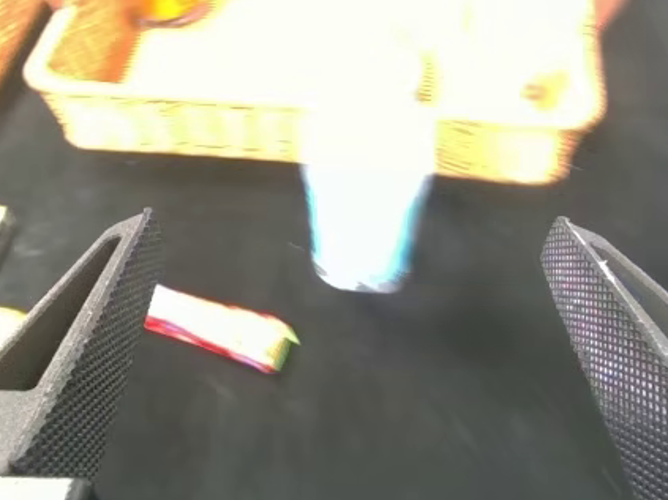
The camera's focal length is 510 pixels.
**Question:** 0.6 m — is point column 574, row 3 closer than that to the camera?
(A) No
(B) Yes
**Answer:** B

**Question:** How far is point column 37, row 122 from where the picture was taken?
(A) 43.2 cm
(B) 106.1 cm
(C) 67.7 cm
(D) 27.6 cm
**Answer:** A

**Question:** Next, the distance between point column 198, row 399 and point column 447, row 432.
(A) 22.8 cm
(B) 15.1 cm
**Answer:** B

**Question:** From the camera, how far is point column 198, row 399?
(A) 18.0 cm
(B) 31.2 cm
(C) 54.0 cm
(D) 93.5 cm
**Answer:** B

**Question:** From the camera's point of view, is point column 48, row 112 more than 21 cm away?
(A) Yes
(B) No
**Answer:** A

